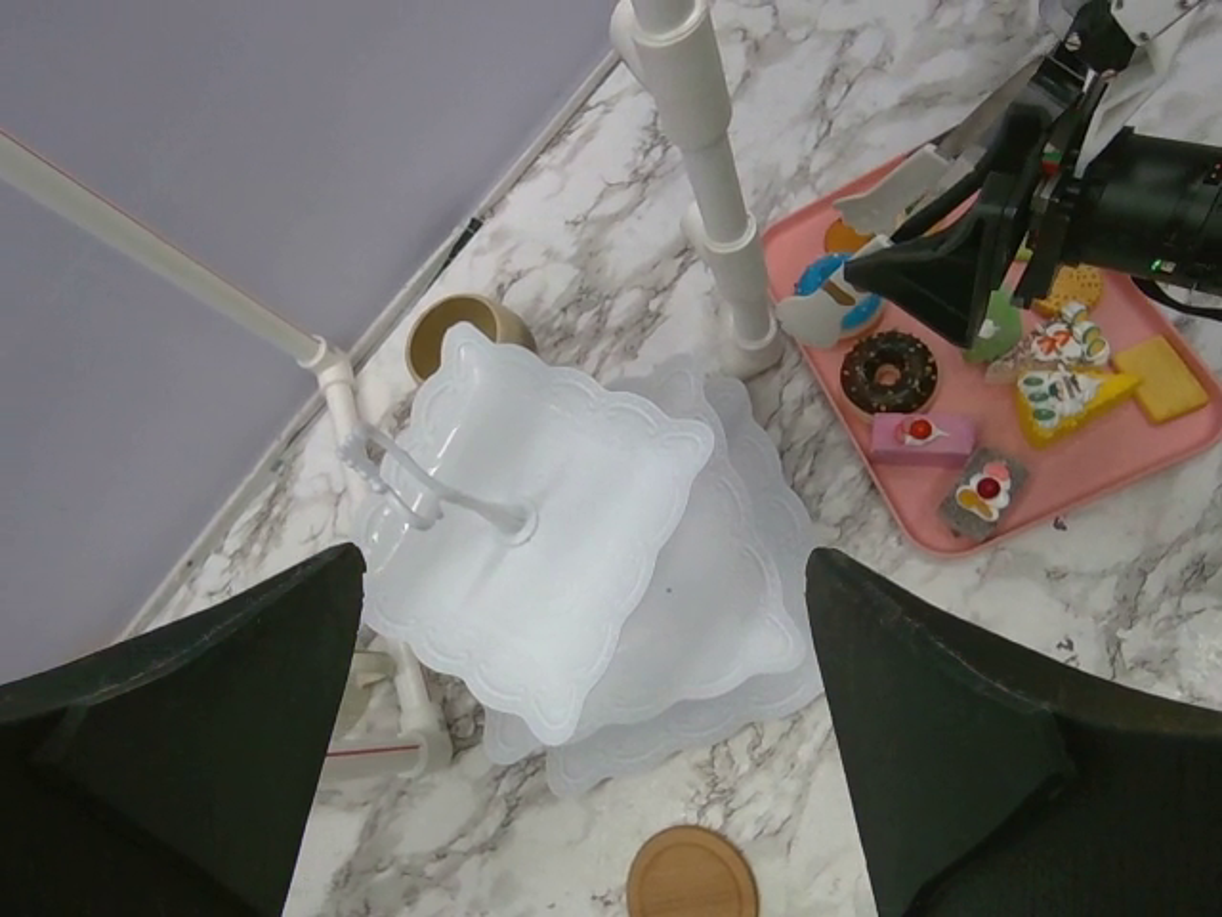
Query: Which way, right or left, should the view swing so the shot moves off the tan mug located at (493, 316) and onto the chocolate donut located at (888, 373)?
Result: right
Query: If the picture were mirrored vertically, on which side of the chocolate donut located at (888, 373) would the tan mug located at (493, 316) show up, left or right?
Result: left
